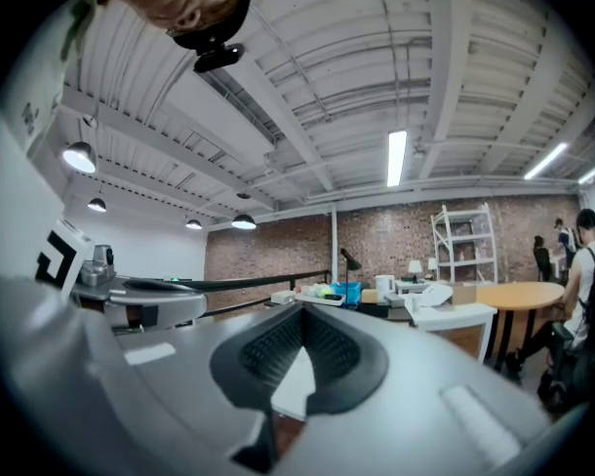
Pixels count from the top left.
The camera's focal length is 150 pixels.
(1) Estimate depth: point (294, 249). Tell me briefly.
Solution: Roughly 12.5 ft from the viewpoint.
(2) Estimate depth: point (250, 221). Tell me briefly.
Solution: Roughly 9.6 ft from the viewpoint.
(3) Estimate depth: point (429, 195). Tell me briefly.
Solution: Roughly 7.7 ft from the viewpoint.
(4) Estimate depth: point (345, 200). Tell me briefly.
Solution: Roughly 10.7 ft from the viewpoint.
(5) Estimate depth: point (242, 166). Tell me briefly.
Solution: Roughly 8.7 ft from the viewpoint.
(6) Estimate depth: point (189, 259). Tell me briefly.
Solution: Roughly 17.3 ft from the viewpoint.
